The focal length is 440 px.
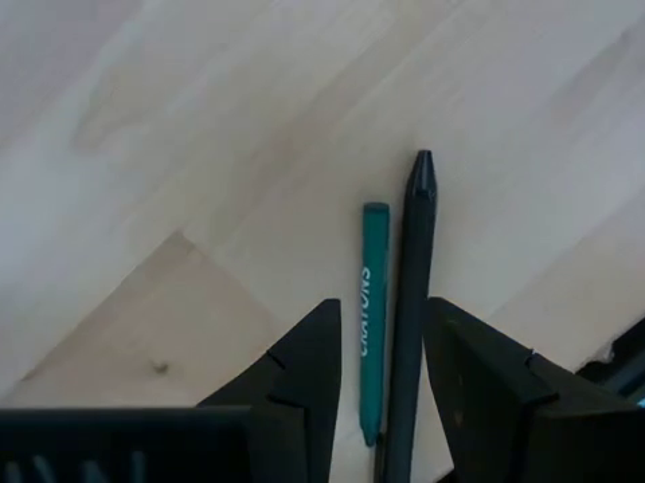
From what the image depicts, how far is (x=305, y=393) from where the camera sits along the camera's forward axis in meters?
0.062

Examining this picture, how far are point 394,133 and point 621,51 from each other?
0.074 meters

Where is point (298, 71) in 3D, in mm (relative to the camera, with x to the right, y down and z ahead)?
(-6, -47, 120)

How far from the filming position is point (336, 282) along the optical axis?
5.52 inches

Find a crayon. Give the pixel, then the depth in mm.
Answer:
(368, 315), 142 mm

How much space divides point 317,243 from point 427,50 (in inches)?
2.54

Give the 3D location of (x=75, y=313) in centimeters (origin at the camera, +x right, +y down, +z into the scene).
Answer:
(-7.5, 2.2, 13.4)

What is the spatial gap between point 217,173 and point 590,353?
5.93 inches

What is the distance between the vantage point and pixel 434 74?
12.4 cm

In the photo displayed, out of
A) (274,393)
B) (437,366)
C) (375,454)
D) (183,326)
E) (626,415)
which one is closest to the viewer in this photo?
(626,415)

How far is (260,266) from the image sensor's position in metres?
0.136

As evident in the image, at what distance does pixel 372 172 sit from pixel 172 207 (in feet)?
0.195

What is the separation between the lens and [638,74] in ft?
0.427

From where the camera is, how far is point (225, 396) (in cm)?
6.1

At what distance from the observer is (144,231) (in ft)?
0.423

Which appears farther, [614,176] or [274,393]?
[614,176]

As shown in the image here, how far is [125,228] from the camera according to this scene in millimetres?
128

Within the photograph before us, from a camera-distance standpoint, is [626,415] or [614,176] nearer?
[626,415]
